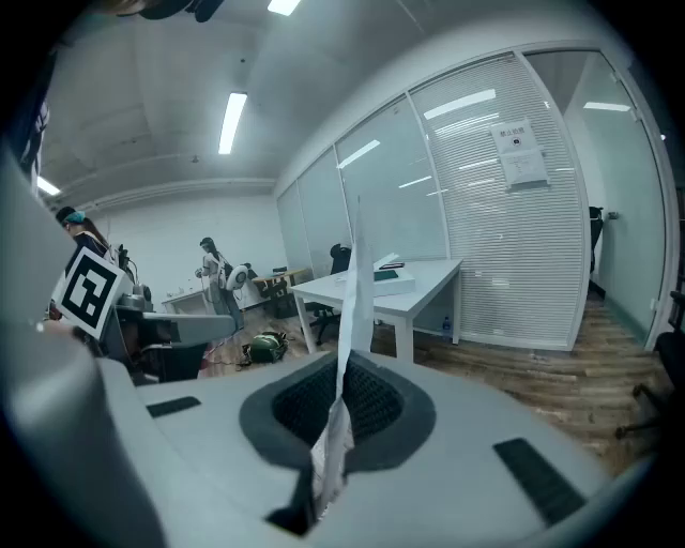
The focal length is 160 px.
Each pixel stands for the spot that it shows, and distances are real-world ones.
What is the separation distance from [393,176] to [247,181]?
113.15 inches

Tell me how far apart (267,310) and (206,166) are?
127.12 inches

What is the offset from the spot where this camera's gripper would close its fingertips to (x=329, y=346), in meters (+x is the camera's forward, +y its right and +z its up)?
(1.505, -0.121, -0.742)

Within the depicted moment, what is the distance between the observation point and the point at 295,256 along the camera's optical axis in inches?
126.65

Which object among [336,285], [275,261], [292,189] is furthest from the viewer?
[275,261]

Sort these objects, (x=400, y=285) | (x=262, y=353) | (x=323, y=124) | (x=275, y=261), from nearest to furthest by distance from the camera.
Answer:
(x=400, y=285)
(x=262, y=353)
(x=323, y=124)
(x=275, y=261)

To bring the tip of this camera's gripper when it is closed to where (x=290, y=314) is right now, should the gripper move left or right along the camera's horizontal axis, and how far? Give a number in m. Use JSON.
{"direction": "left", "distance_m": 0.871}

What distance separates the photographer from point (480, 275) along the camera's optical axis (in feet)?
3.44

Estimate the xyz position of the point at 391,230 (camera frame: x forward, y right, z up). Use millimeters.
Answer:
(1574, 507, 411)

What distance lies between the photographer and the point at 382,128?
1.31m

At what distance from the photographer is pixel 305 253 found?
2.90 m

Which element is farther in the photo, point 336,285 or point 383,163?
point 383,163

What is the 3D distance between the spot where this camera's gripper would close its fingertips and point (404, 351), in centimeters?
56.5

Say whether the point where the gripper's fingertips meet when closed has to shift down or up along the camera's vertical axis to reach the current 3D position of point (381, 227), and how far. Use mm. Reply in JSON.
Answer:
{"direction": "up", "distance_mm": 516}

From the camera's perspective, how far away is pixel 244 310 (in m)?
3.16

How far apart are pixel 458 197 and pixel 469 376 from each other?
132.9cm

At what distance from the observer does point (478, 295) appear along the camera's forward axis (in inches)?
42.37

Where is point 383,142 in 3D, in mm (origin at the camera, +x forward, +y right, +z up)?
(1359, 431, 1304)

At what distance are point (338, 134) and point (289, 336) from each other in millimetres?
2677

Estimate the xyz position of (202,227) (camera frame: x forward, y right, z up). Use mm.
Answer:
(2619, -2799, 884)

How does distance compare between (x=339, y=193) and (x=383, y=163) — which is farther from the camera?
(x=339, y=193)

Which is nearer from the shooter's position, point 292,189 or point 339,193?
point 339,193

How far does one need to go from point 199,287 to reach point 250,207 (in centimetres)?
201.3

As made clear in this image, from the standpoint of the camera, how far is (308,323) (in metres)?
1.28

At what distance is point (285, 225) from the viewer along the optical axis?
3300 mm

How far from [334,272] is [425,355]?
138.9cm

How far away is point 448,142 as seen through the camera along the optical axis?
0.95 meters
